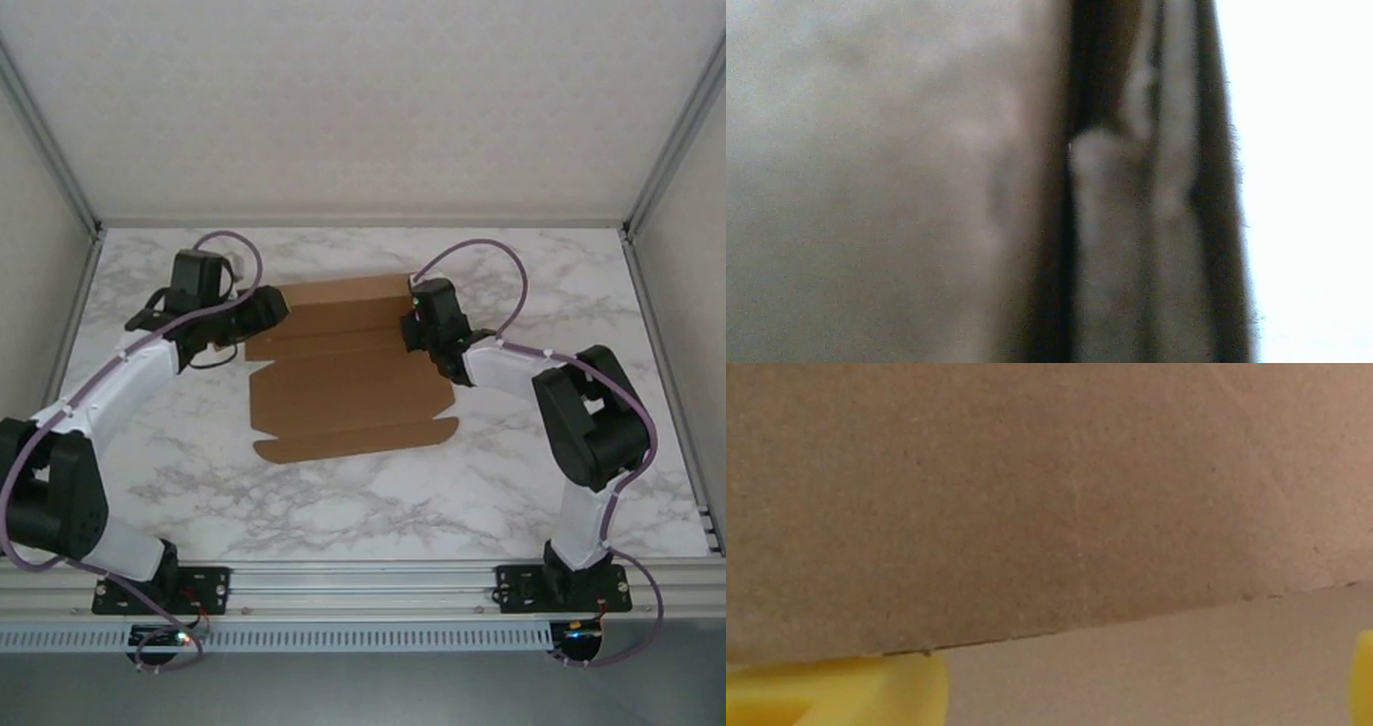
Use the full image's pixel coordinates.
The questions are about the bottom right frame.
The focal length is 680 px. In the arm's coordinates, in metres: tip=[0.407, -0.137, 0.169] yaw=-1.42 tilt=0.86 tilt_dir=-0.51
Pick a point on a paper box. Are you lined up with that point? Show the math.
Paper box: pixel (1146, 456)
Spot straight below the gripper: (881, 587)
Gap right in the image ≈ -0.005 m, ignoring height (the point only appears right of the landing spot because of the viewpoint)
Gap up in the image ≈ 0.029 m
Image right, in the arm's axes = (cos(yaw), sin(yaw)) = (cos(-1.42), sin(-1.42)) = (0.150, -0.989)
Image up, in the arm's axes = (-sin(yaw), cos(yaw)) = (0.989, 0.150)
Move = gap right * image right + gap up * image up = -0.005 * (0.150, -0.989) + 0.029 * (0.989, 0.150) = (0.028, 0.009) m
New position = tip + move = (0.407, -0.137) + (0.028, 0.009) = (0.435, -0.128) m
Length of the move = sqrt(0.028^2 + 0.009^2) = 0.029 m
Lined up (within 0.02 m)? 0.029 >= 0.02, so no
